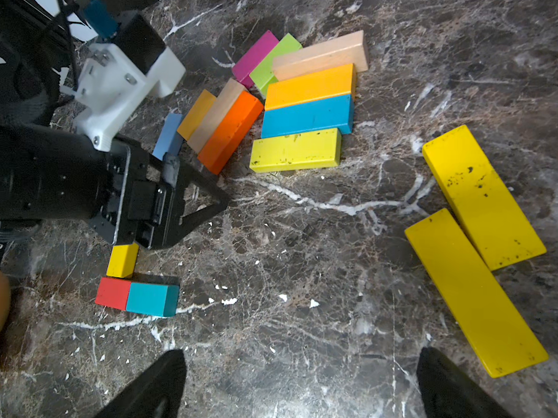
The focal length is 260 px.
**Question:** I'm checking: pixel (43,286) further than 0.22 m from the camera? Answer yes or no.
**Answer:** Yes

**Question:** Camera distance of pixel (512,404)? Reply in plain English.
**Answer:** It's roughly 0.134 m from the lens.

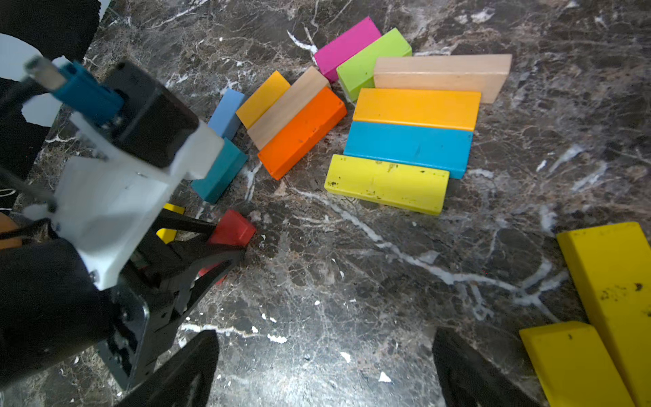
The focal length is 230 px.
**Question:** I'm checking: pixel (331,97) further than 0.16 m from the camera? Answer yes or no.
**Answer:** Yes

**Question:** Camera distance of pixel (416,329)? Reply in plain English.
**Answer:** It's roughly 0.157 m from the lens.

